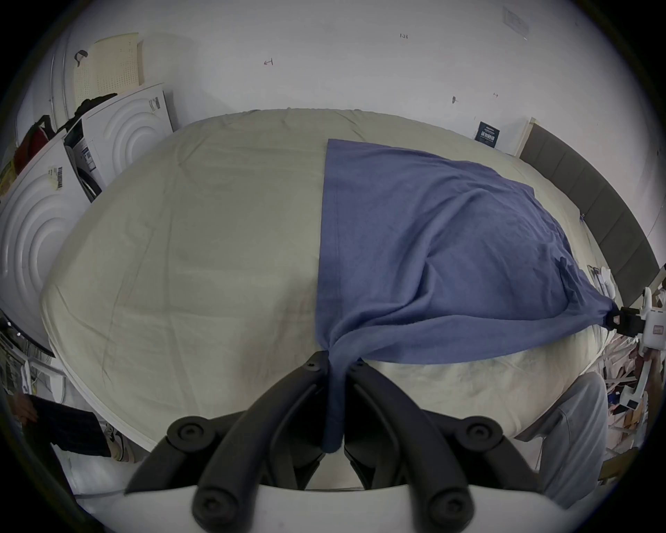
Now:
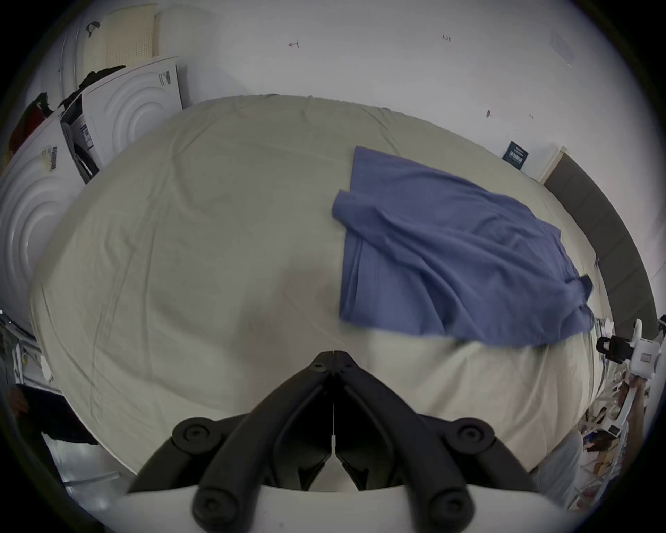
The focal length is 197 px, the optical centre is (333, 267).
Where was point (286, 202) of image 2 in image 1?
[275, 190]
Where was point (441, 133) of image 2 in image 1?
[409, 122]
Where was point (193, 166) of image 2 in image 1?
[197, 173]
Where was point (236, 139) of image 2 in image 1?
[230, 149]
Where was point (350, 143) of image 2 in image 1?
[324, 138]
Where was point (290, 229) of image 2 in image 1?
[280, 209]
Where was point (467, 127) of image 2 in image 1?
[438, 114]
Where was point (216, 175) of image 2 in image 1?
[217, 177]
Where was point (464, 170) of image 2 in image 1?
[428, 148]
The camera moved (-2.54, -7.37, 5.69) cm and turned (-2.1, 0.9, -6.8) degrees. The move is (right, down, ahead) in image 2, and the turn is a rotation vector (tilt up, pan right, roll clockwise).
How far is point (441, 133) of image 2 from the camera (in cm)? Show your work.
In image 1: (409, 122)
Lens distortion: too large to triangulate
Depth by eye ≈ 49.1 cm
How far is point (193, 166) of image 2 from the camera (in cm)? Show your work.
In image 1: (197, 173)
Lens distortion: too large to triangulate
Depth by eye ≈ 27.6 cm
